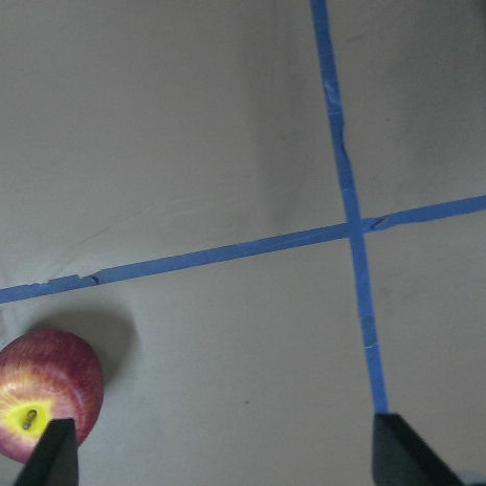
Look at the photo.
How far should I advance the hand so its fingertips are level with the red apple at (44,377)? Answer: 119 millimeters
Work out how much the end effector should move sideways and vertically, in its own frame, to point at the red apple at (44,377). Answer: Left 94 millimeters / down 29 millimeters
